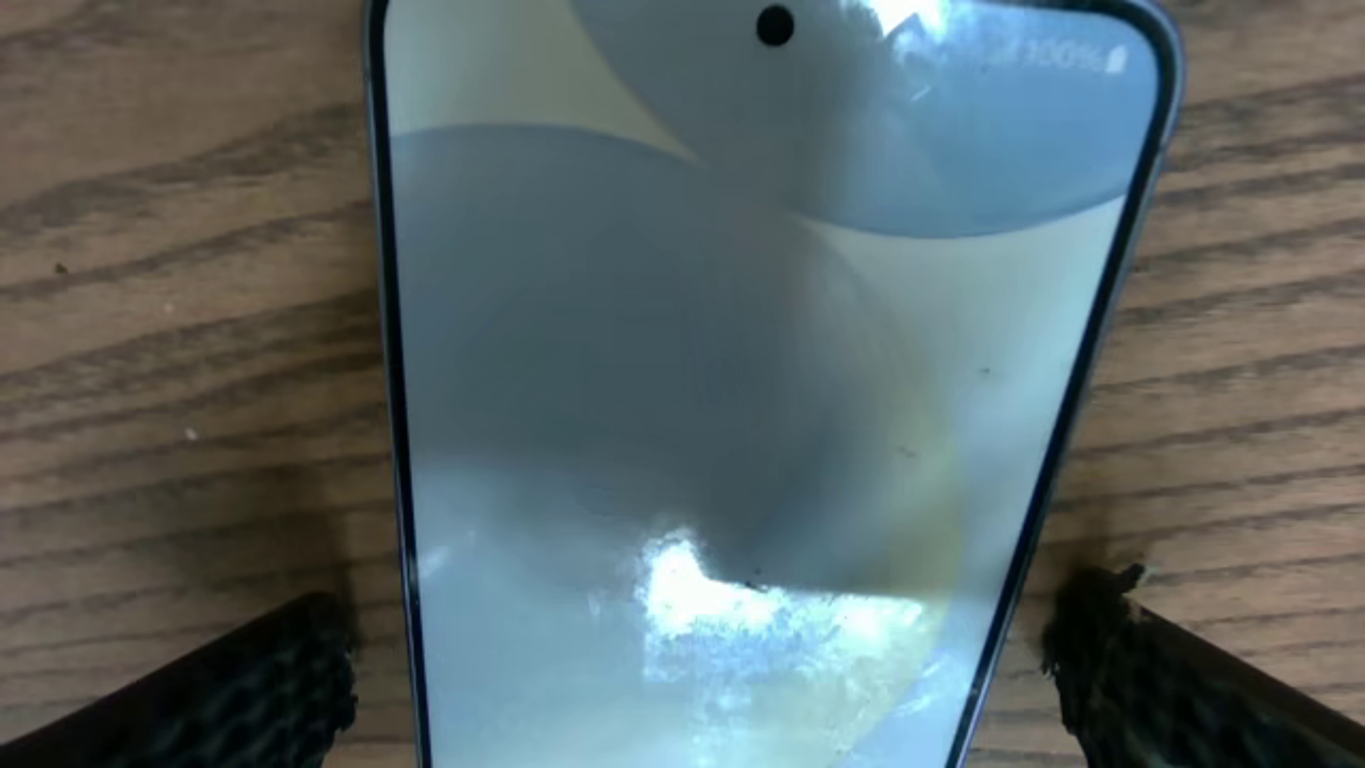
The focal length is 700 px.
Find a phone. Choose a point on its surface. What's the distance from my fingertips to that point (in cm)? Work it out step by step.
Where the fingertips would meet: pixel (677, 630), depth ~ 9.5 cm
Phone: pixel (760, 216), depth ~ 6.9 cm
Ahead = object depth - fingertip depth = 6.9 - 9.5 = -2.6 cm
Right of the fingertips ~ 0.9 cm
Down from the fingertips ~ -5.0 cm
Distance = sqrt(ahead**2 + right**2 + down**2) = sqrt((-2.6)**2 + 0.9**2 + (-5.0)**2) = 5.7 cm
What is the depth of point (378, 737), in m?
0.108
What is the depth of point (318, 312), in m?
0.082
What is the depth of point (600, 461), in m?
0.081
